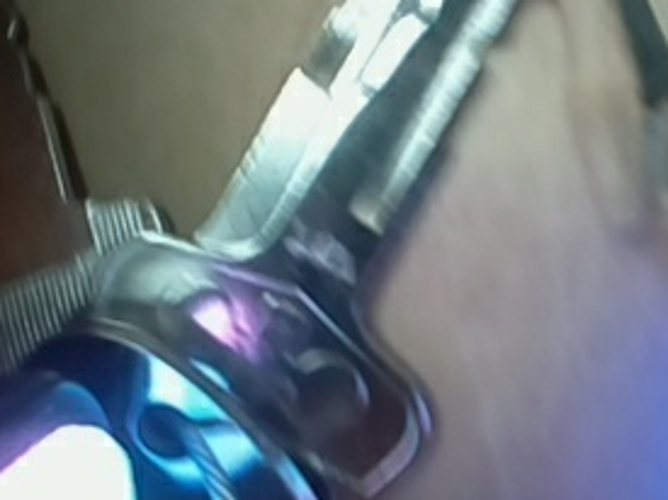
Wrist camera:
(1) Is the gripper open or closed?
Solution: It isn't clear from this view whether the gripper is open or closed.
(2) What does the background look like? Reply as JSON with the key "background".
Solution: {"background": "plain, blurry beige"}
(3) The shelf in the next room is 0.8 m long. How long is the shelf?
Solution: 0.8 m
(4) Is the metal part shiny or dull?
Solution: Shiny
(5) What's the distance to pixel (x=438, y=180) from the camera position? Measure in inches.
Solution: 2.7 inches
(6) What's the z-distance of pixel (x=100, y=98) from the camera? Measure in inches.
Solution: 3.2 inches
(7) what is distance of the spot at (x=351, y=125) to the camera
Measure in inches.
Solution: 2.8 inches
